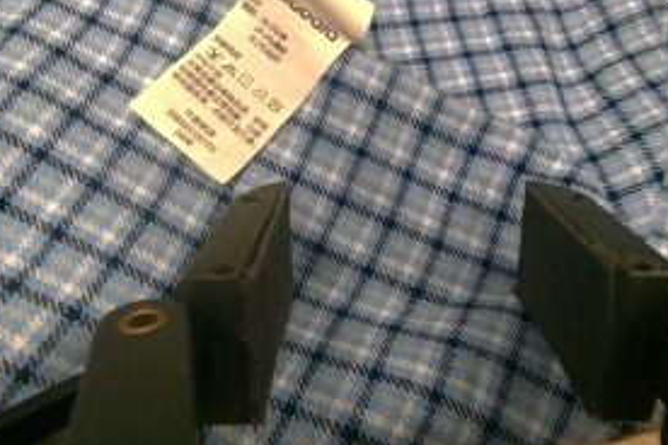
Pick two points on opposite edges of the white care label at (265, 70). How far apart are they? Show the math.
Physical span ≈ 2.9 cm
Edge pixels: (210, 30), (304, 99)
Span in the image = sqrt((304 - 210)^2 + (99 - 30)^2) = 117 px
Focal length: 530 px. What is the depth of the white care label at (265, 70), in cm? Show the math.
Distance = focal length * physical span / span in the image = 530 * 2.9 / 117 = 13.1 cm
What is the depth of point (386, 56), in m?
0.13
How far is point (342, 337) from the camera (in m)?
0.10
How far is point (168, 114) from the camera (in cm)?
11.9
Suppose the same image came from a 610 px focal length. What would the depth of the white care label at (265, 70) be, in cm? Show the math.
Distance = focal length * physical span / span in the image = 610 * 2.9 / 117 = 15.1 cm
